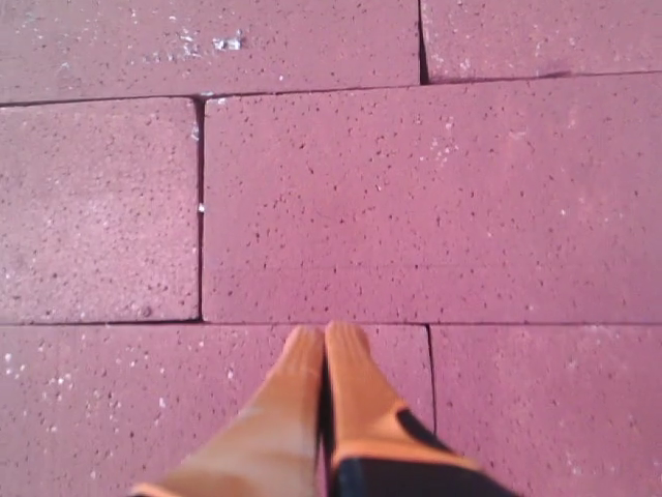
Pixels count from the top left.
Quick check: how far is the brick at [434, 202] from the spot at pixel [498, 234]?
0.034 m

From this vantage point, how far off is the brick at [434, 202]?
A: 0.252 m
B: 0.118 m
A

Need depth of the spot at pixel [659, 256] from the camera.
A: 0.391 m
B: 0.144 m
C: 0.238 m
C

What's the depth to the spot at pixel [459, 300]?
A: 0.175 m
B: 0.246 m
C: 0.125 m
B

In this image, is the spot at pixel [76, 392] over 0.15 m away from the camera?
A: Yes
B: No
A

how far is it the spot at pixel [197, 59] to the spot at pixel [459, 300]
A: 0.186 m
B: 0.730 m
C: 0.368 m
A

